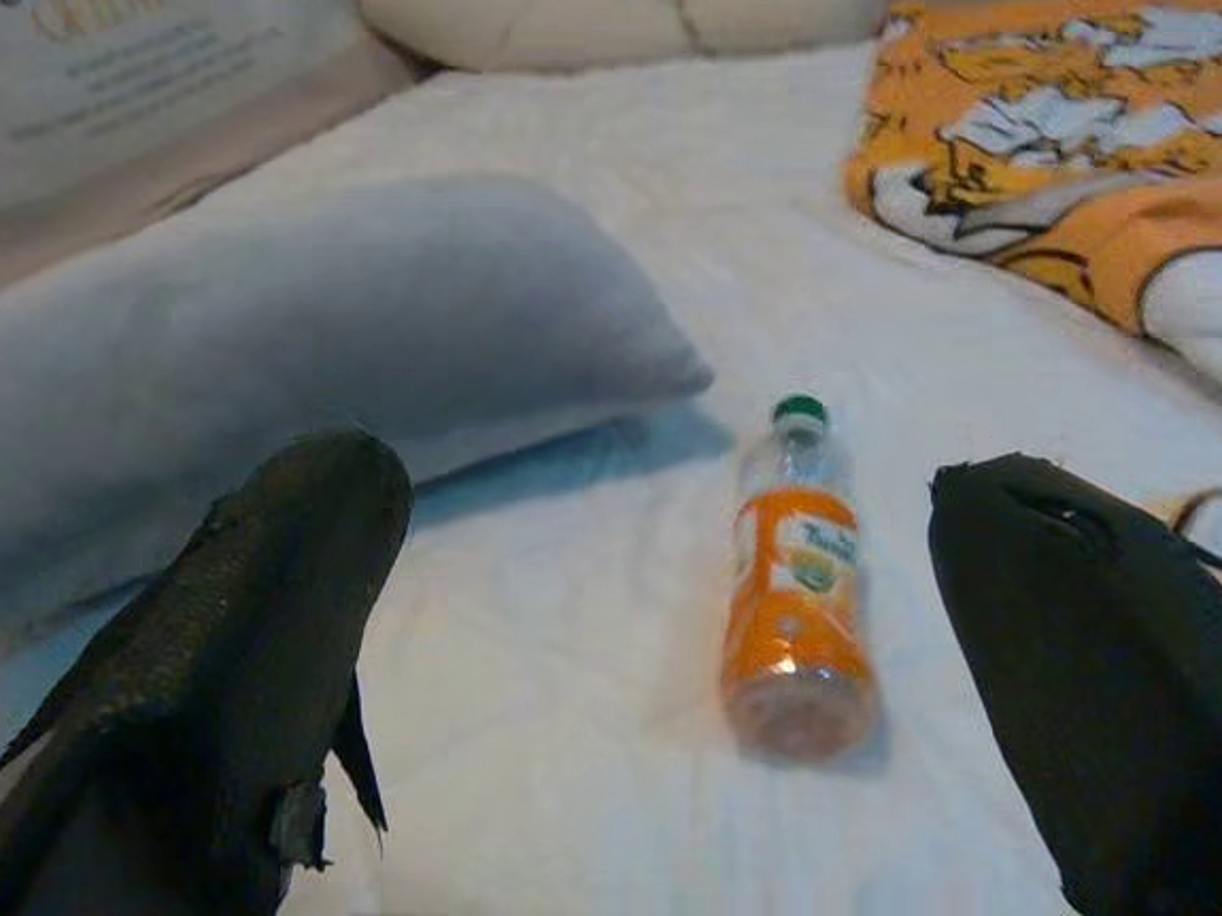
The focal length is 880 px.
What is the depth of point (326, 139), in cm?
111.7
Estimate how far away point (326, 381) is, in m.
0.40
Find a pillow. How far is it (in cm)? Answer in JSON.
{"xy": [98, 45], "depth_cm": 93.3}
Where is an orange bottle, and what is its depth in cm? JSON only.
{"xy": [798, 587], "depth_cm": 32.9}
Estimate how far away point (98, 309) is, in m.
0.41
